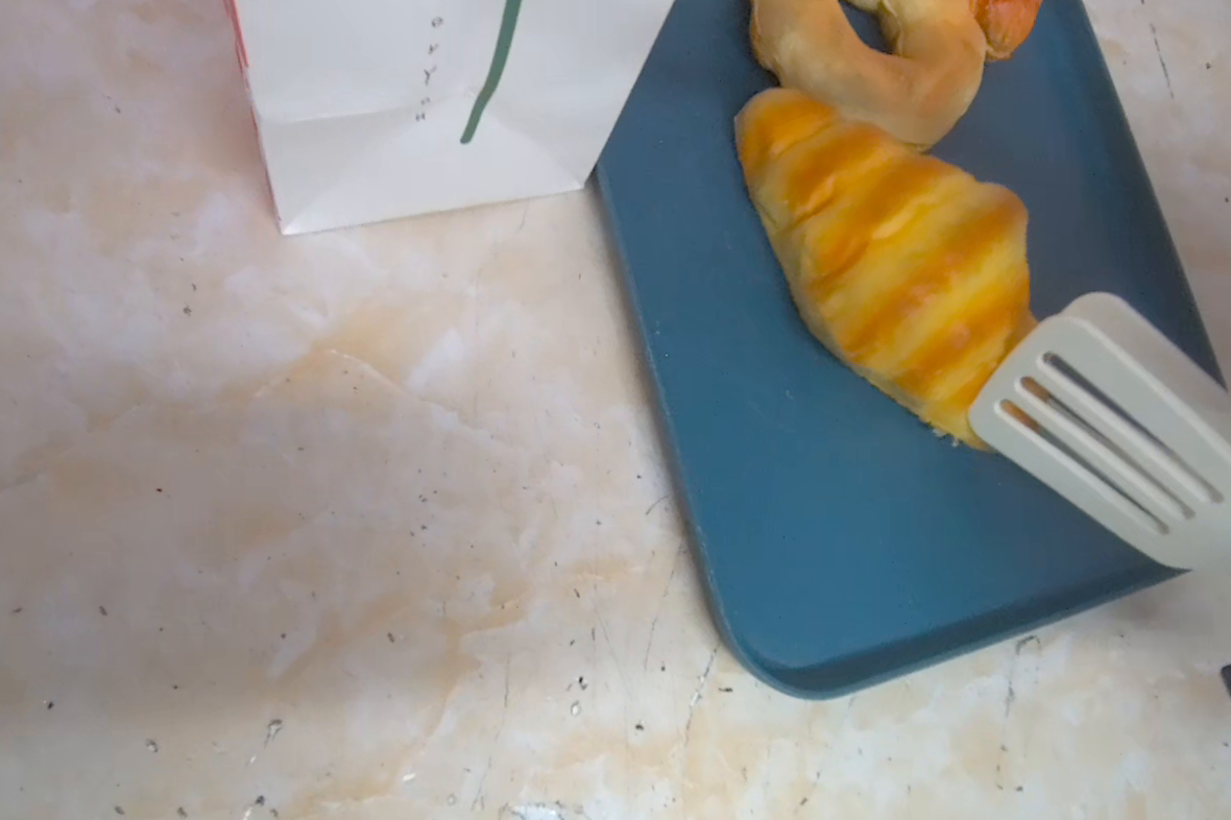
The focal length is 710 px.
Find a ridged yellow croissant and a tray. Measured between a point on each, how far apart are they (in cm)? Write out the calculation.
Ridged yellow croissant: at (896, 239), depth: about 24.3 cm
Tray: at (883, 548), depth: about 26.4 cm
Difference across the image: about 10.1 cm
Depth difference = 26.4 - 24.3 = 2.1 cm
Distance = sqrt(difference across the image^2 + depth difference^2) = sqrt(10.1^2 + 2.1^2) = 10.3 cm
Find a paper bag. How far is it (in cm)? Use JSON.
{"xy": [444, 4], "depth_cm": 16.4}
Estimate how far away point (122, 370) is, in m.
0.212
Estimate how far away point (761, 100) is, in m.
0.269
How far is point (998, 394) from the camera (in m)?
0.245
